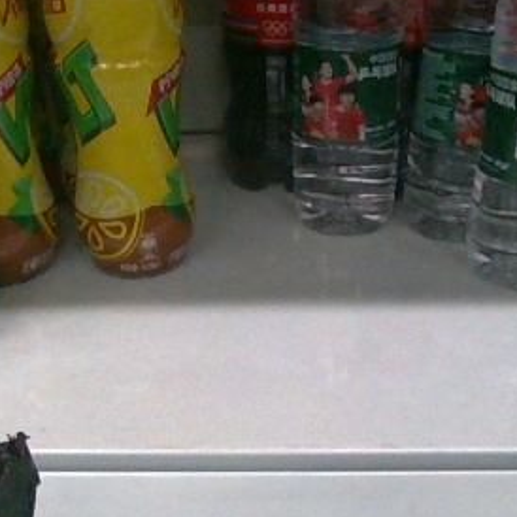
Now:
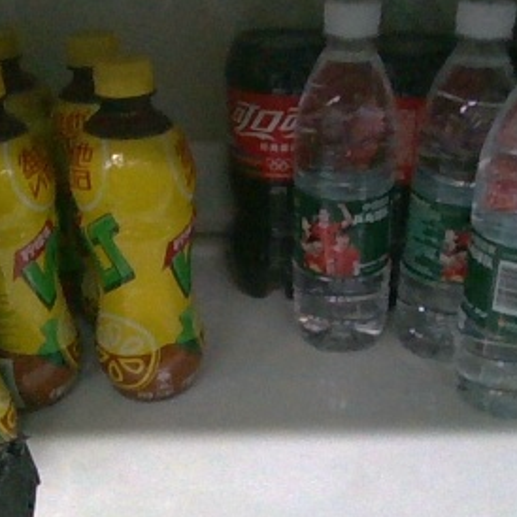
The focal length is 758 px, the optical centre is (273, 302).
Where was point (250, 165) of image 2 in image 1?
[245, 31]
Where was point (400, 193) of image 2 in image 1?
[411, 56]
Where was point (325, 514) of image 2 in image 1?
[329, 377]
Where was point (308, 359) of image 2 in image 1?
[309, 242]
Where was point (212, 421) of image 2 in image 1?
[203, 295]
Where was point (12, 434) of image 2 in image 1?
out of view
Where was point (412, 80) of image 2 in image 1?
out of view
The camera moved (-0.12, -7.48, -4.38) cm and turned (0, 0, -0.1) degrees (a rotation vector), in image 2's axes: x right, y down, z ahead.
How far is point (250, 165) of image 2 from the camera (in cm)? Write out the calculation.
In image 1: (245, 31)
Lens distortion: small
Corrected for the turn = (245, 31) rotated by (0, 0, 0.1) degrees = (245, 31)
Parallax in y = 31 - 165 = -134 px
Pixels from centre = 31 - 302 = -271 px
Depth = (focal length × move down - pixels from centre × move ahead) / parallax = (758 × (-7.48) - (-271) × (-4.38)) / (-134) = (-5669.84 - 1186.98) / (-134) = -6856.82 / (-134) = 51.2 cm
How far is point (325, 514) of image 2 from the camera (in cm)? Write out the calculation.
In image 1: (329, 377)
Lens distortion: small
Corrected for the turn = (329, 377) rotated by (0, 0, 0.1) degrees = (329, 377)
Parallax in y = 377 - 514 = -137 px
Pixels from centre = 377 - 302 = 75 px
Depth = (focal length × move down - pixels from centre × move ahead) / parallax = (758 × (-7.48) - 75 × (-4.38)) / (-137) = (-5669.84 - (-328.5)) / (-137) = -5341.34 / (-137) = 39.0 cm
